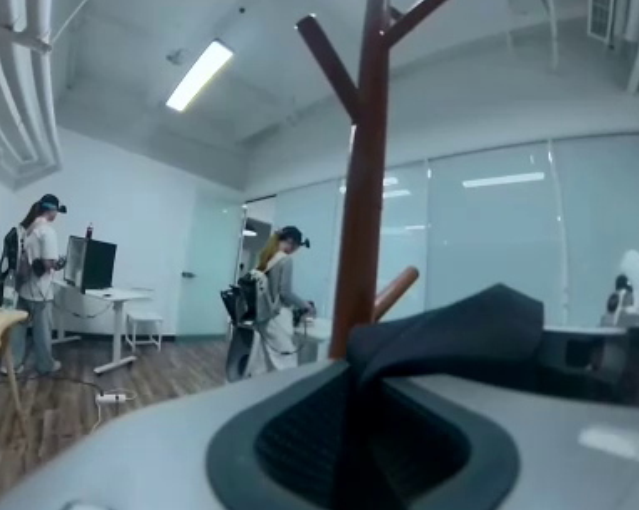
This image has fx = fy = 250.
[request] How far away from the viewer does pixel column 403, row 124 sit? In m, please. Round it.
[reply] 2.5
[request] Pixel column 397, row 81 — depth? In m, please. Round it.
[reply] 2.7
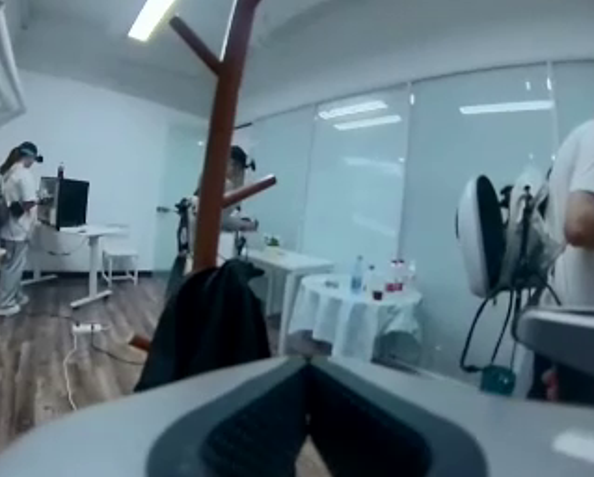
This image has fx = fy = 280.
[request] How far away from the viewer does pixel column 453, row 192 sit? In m, please. Round it.
[reply] 2.0
[request] Pixel column 196, row 125 — depth? In m, please. Round it.
[reply] 4.3
